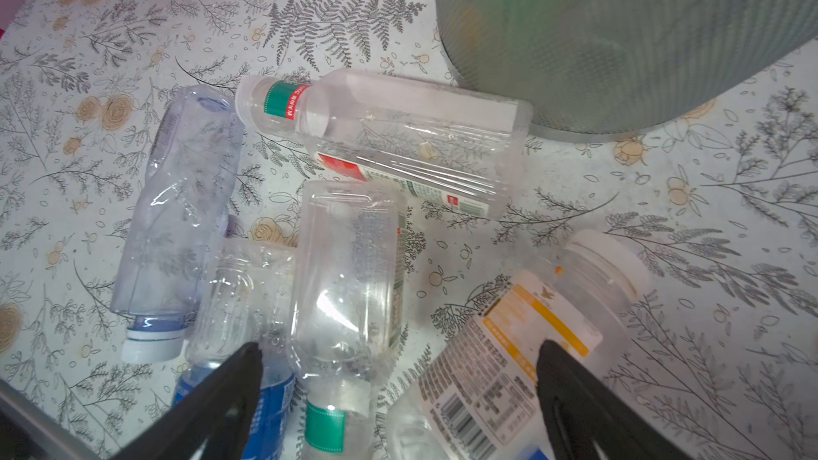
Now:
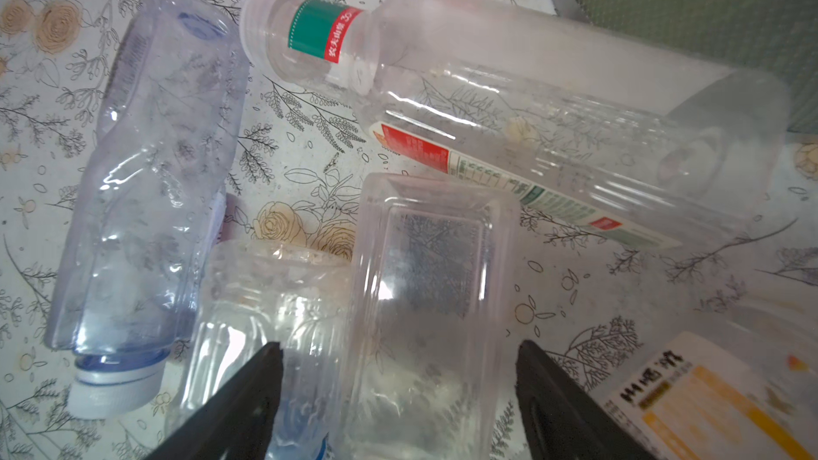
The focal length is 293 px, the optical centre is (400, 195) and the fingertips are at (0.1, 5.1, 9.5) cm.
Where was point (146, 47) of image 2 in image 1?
[177, 120]
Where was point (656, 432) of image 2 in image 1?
[487, 327]
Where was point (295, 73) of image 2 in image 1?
[272, 128]
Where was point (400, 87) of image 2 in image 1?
[346, 130]
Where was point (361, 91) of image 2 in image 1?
[320, 136]
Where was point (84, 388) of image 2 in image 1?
[132, 343]
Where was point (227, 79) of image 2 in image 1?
[230, 136]
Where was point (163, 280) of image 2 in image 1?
[184, 281]
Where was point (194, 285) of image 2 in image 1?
[204, 280]
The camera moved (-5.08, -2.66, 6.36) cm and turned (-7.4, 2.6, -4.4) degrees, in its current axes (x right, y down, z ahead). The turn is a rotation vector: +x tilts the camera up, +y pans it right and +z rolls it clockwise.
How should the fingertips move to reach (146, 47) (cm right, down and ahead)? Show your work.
Match in image 1: (177, 120)
Lens distortion: small
Without the rotation = (177, 120) rotated by (7.4, -2.6, 4.4) degrees = (152, 55)
Shift in y = 55 - 47 = 8 px, too small to triangulate
Depth ≈ 14.4 cm
Right of the camera ≈ -12.5 cm
Down from the camera ≈ -6.8 cm
Offset = (right, down, depth) - fingertips = (-12.5, -6.8, 14.4) - (0.1, 5.1, 9.5) = (-12.6, -11.9, 4.9) cm
Between the fingers? no
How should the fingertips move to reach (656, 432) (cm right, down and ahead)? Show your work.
Match in image 1: (487, 327)
Lens distortion: small
Without the rotation = (487, 327) rotated by (7.4, -2.6, 4.4) degrees = (461, 288)
Shift in x = 461 - 656 = -195 px
Pixels from centre = 461 - 400 = 61 px
Depth = (focal length × move right - pixels from centre × move ahead) / shift = (293 × (-5.08) - 61 × 6.36) / (-195) = (-1488.44 - 387.96) / (-195) = -1876.4 / (-195) = 9.6 cm
Right of the camera ≈ 8.5 cm
Down from the camera ≈ 7.3 cm
Offset = (right, down, depth) - fingertips = (8.5, 7.3, 9.6) - (0.1, 5.1, 9.5) = (8.4, 2.2, 0.1) cm
Between the fingers? no
